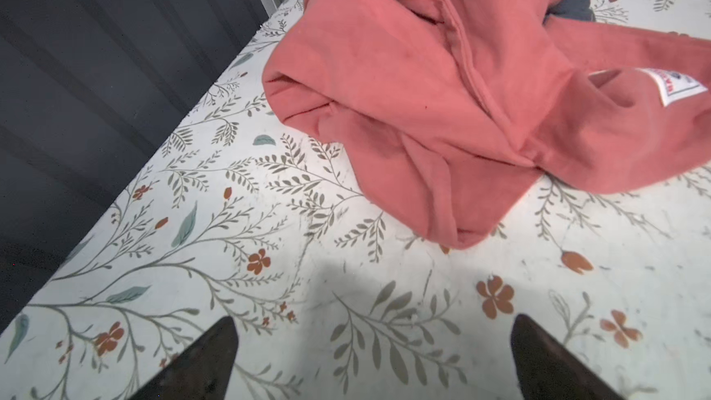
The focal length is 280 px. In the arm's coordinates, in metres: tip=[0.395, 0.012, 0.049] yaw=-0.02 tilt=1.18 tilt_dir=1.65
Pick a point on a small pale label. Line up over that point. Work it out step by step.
Small pale label: pixel (676, 86)
Going straight down, the gripper lands at: (389, 353)
Offset right in the picture ≈ 0.146 m
Offset up in the picture ≈ 0.089 m
Picture right, in the arm's axes = (cos(yaw), sin(yaw)) = (cos(-0.02), sin(-0.02)) = (1.000, -0.020)
Picture up, in the arm's axes = (-sin(yaw), cos(yaw)) = (0.020, 1.000)
Move = offset right * picture right + offset up * picture up = 0.146 * (1.000, -0.020) + 0.089 * (0.020, 1.000) = (0.148, 0.086) m
Target = tip + move = (0.395, 0.012) + (0.148, 0.086) = (0.543, 0.098) m
Distance to move = sqrt(0.148^2 + 0.086^2) = 0.171 m
Lined up to begin with (within 0.02 m)? 0.171 >= 0.02, so no
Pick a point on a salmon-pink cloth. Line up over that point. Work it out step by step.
Salmon-pink cloth: pixel (423, 67)
Going straight down, the gripper lands at: (389, 353)
Offset right in the picture ≈ 0.034 m
Offset up in the picture ≈ 0.114 m
Picture right, in the arm's axes = (cos(yaw), sin(yaw)) = (cos(-0.02), sin(-0.02)) = (1.000, -0.020)
Picture up, in the arm's axes = (-sin(yaw), cos(yaw)) = (0.020, 1.000)
Move = offset right * picture right + offset up * picture up = 0.034 * (1.000, -0.020) + 0.114 * (0.020, 1.000) = (0.036, 0.113) m
Target = tip + move = (0.395, 0.012) + (0.036, 0.113) = (0.431, 0.125) m
Distance to move = sqrt(0.036^2 + 0.113^2) = 0.119 m
Lined up to begin with (within 0.02 m)? 0.119 >= 0.02, so no
